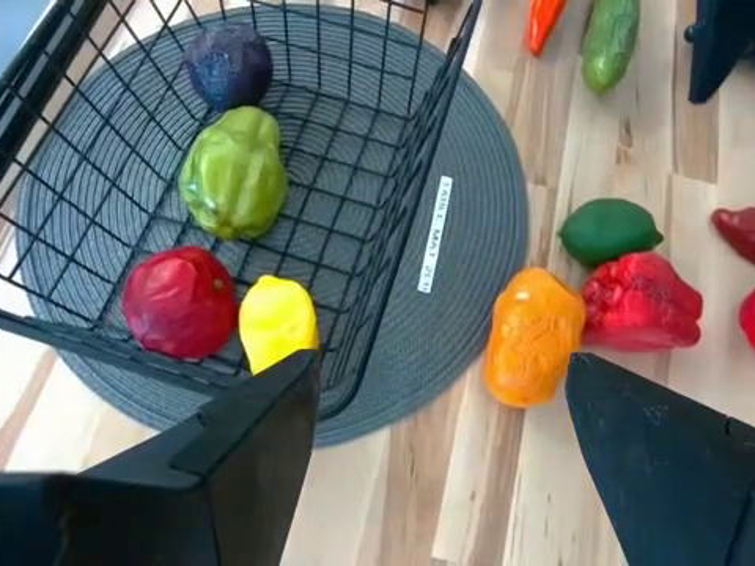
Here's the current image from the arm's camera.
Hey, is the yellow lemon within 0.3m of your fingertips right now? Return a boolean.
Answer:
True
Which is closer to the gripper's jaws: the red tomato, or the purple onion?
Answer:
red tomato
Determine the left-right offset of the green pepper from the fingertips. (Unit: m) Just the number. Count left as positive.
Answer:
0.118
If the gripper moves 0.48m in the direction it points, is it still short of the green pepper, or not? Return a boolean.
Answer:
False
